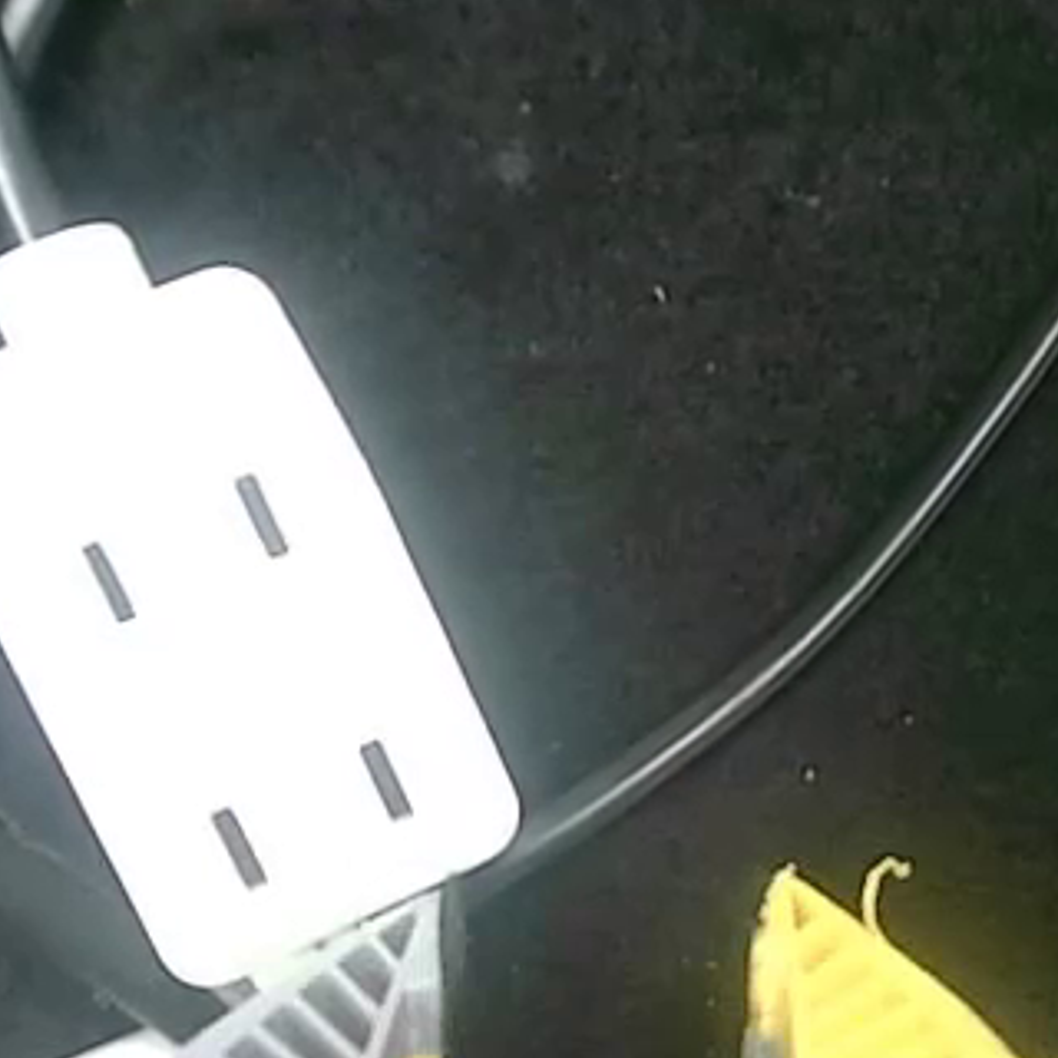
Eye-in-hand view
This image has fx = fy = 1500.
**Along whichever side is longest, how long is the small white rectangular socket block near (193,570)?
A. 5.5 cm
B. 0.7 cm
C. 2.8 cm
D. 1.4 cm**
A

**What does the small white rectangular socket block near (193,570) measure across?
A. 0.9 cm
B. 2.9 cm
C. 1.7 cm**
B

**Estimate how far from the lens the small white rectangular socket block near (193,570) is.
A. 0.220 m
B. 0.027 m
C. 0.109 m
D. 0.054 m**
C

